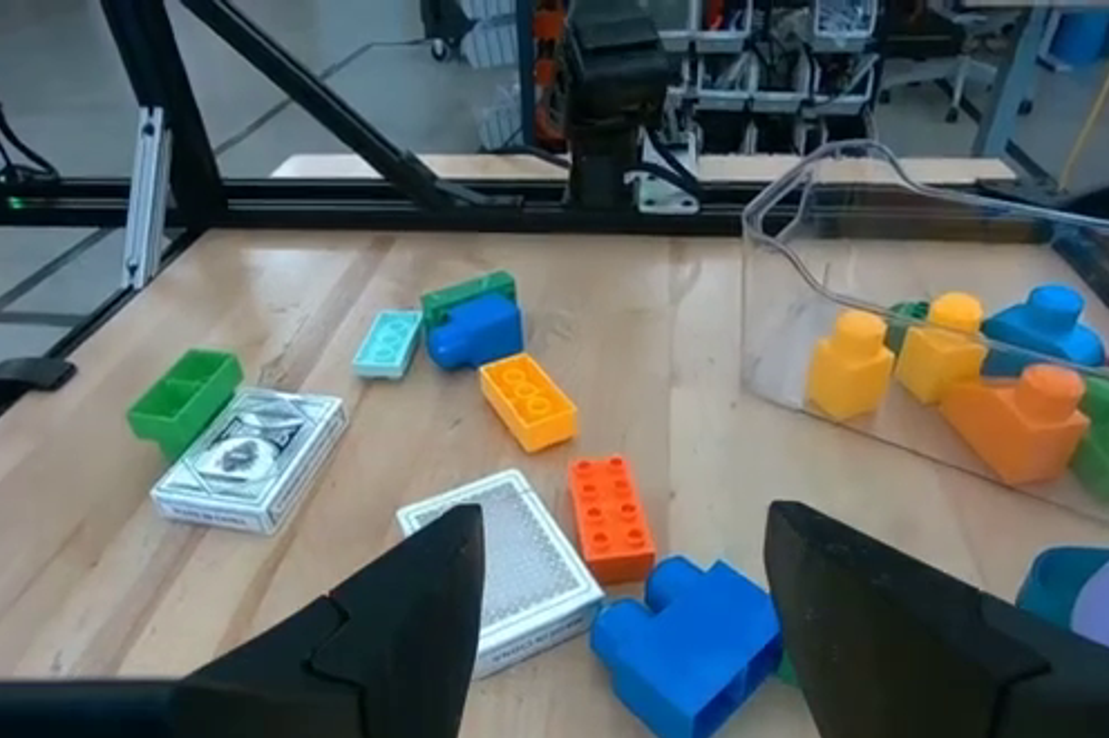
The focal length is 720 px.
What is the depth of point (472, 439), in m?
0.419
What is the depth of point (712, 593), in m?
0.290
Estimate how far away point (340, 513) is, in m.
0.377
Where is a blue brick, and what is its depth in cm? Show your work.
Pixel: (687, 649)
Endpoints: (624, 705), (748, 582)
Size in pixels = sqrt((748 - 624)**2 + (705 - 582)**2) = 175 px
Physical size ~ 6.9 cm
Depth = focal length * physical size / size in pixels = 720 * 6.9 / 175 = 28.4 cm
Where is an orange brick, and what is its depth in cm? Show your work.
Pixel: (611, 526)
Endpoints: (578, 525), (642, 514)
Size in pixels = sqrt((642 - 578)**2 + (525 - 514)**2) = 65 px
Physical size ~ 3.0 cm
Depth = focal length * physical size / size in pixels = 720 * 3.0 / 65 = 33.2 cm
